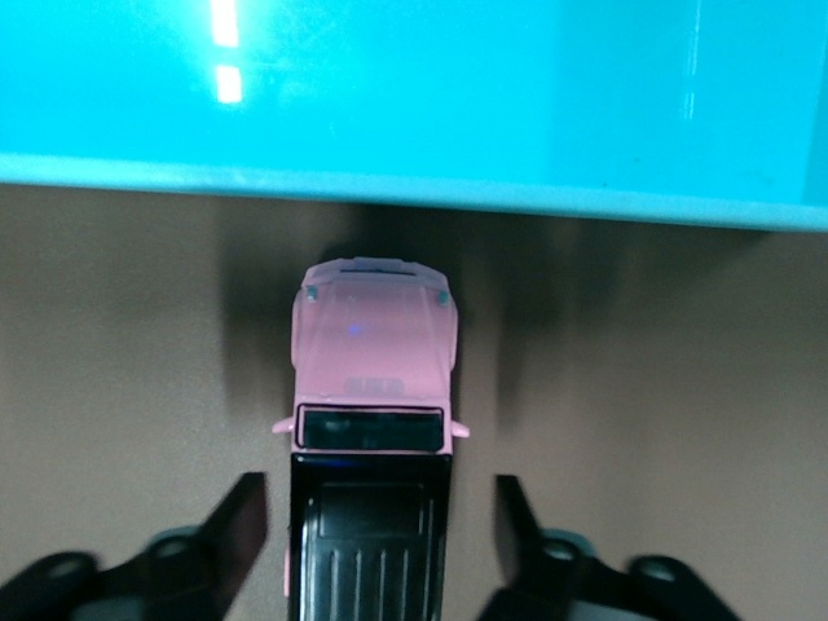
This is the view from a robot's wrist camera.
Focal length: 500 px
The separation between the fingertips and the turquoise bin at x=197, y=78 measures 161 mm.
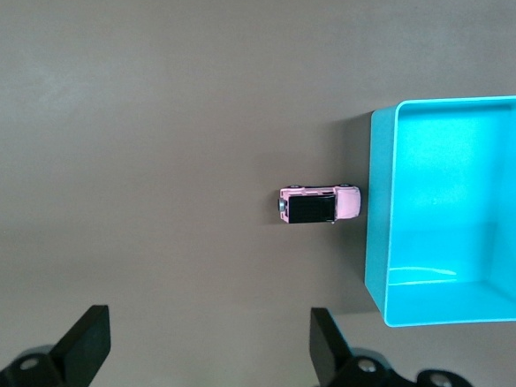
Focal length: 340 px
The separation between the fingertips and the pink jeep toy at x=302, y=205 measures 368 mm.
